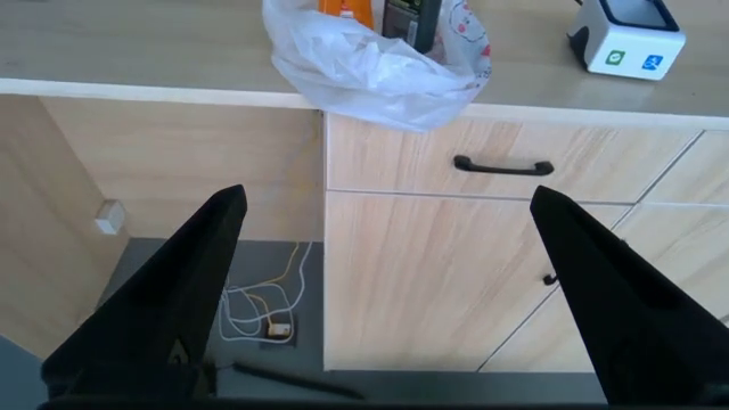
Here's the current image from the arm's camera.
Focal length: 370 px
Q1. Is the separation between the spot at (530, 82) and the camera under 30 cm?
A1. No.

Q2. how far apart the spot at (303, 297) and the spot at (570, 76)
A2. 98.0 cm.

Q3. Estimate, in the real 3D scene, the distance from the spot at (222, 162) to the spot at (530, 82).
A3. 85.0 cm.

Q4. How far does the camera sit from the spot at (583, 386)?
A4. 112.8 cm.

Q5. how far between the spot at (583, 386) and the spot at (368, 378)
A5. 64.3 cm.

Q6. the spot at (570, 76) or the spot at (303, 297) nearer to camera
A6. The spot at (570, 76).

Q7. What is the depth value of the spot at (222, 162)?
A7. 105.6 cm.

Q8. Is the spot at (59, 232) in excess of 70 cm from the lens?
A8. Yes.

